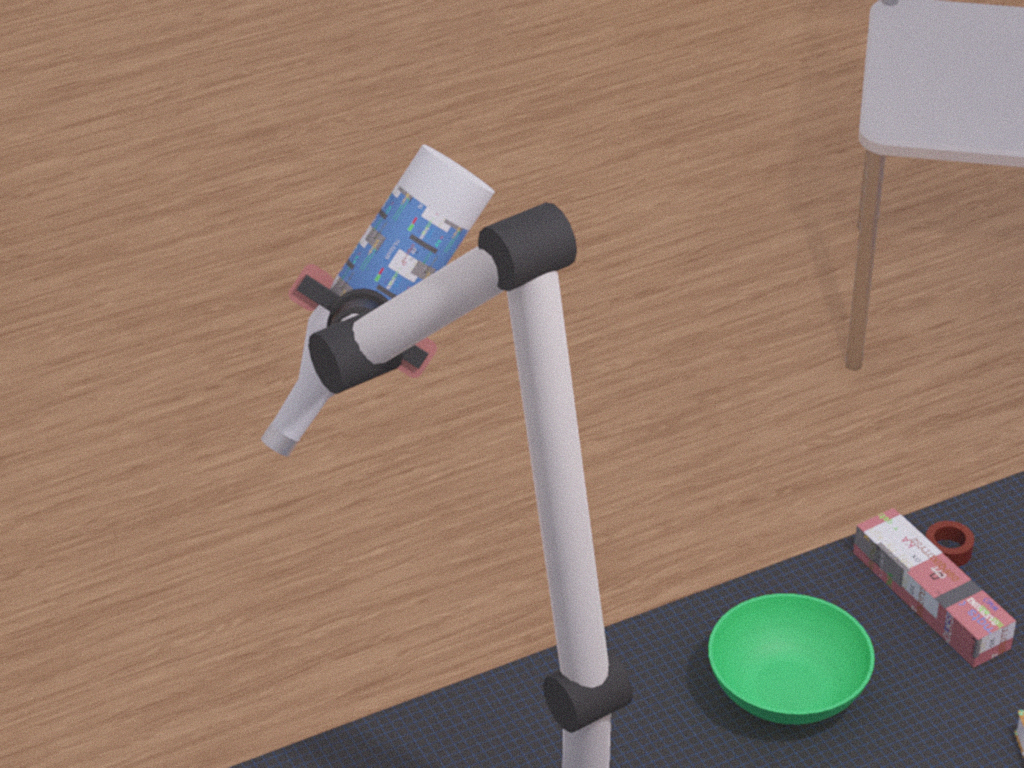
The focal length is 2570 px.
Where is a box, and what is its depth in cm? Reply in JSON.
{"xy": [934, 587], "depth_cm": 248.8}
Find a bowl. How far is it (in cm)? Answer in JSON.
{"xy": [791, 658], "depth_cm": 246.5}
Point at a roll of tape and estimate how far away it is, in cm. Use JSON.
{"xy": [955, 535], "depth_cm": 258.8}
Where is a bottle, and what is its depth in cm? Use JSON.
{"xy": [390, 264], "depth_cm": 225.2}
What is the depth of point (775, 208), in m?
4.533
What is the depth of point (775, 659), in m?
2.464
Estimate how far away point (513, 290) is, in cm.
198.0
